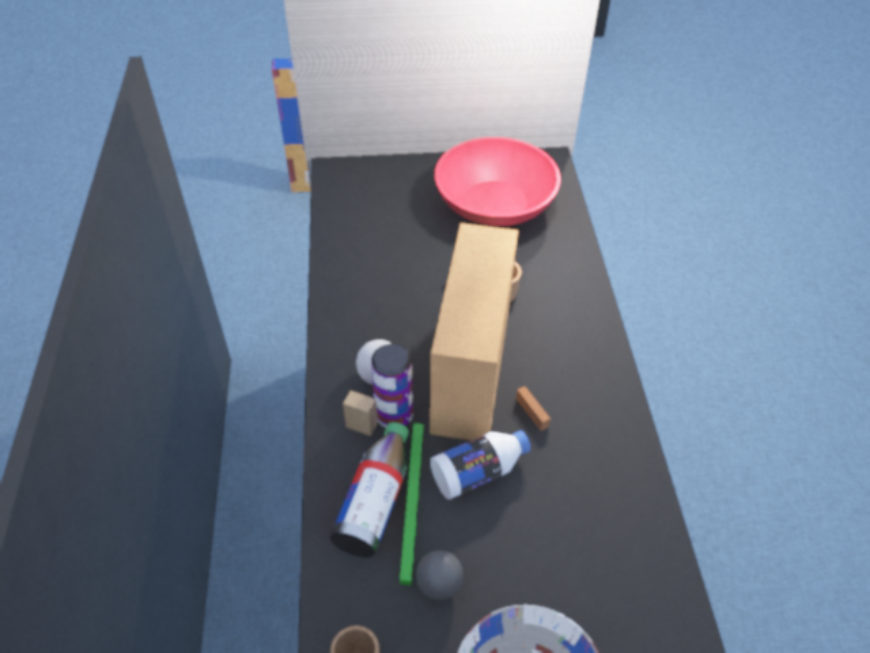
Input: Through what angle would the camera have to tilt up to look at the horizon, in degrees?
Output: 49
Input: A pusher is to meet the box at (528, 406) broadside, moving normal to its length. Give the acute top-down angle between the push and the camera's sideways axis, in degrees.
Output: 30
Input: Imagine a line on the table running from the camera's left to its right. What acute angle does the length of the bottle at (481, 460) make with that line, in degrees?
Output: 27
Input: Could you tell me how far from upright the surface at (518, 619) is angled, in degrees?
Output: 14
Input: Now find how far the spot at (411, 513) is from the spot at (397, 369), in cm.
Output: 19
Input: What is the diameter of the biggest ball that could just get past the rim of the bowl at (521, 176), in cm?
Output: 21
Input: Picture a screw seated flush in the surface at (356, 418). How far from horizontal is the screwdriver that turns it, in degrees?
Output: 0
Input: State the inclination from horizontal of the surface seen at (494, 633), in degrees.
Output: 69
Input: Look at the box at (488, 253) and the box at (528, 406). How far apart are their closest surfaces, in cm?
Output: 3
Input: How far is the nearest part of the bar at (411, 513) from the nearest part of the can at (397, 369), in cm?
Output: 1
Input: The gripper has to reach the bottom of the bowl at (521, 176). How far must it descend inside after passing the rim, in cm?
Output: 6
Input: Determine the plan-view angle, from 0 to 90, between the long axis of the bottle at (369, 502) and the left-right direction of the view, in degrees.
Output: 73
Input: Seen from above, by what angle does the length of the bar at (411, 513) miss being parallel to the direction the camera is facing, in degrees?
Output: 3
